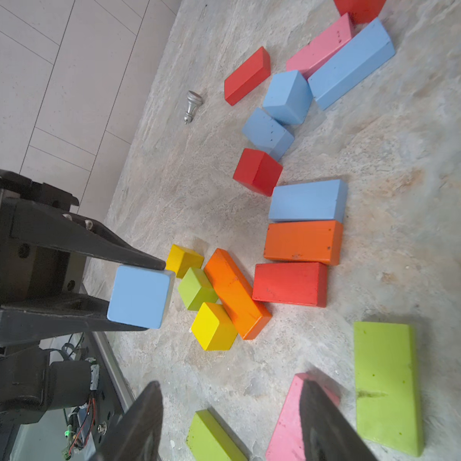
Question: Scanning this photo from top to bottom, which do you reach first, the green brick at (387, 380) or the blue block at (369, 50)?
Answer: The blue block

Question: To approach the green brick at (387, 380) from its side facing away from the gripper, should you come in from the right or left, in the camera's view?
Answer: Right

